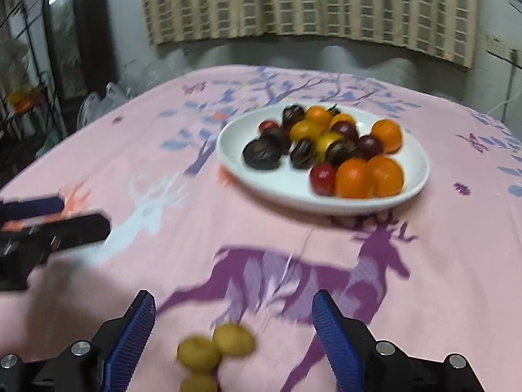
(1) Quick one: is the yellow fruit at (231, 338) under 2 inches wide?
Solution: Yes.
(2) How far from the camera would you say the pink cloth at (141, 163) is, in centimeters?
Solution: 36 centimeters.
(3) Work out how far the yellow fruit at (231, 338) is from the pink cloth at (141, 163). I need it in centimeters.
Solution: 29 centimeters.
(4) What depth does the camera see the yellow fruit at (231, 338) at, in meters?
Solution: 0.15 meters.
